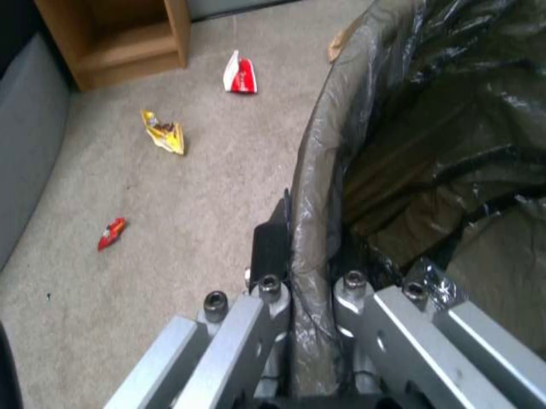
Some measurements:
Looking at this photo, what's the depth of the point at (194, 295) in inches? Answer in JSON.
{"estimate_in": 21.8}
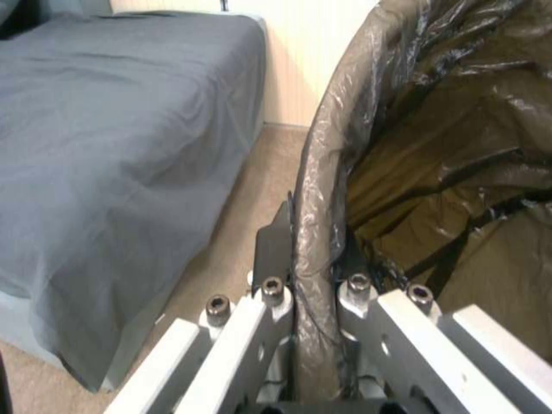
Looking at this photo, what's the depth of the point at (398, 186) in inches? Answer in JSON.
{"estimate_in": 7.6}
